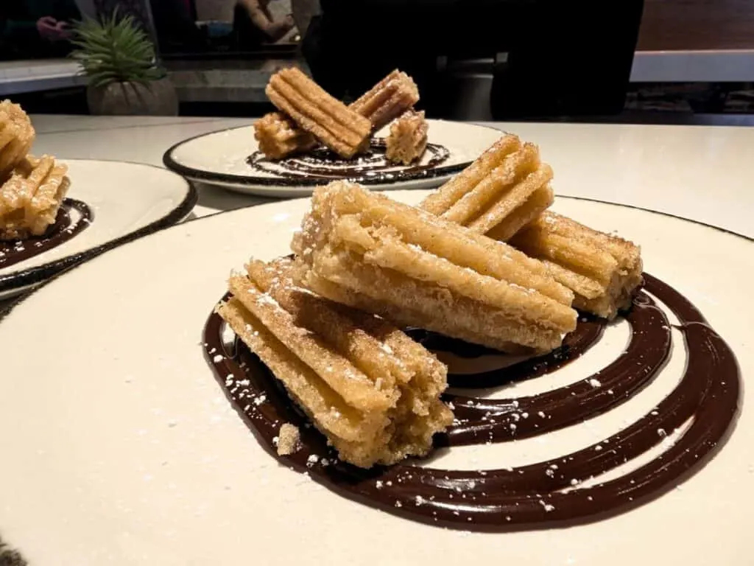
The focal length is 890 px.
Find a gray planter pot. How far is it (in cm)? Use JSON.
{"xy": [134, 99], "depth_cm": 97.7}
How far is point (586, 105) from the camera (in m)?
1.058
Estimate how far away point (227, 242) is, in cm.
53.6
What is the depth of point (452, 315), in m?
0.411
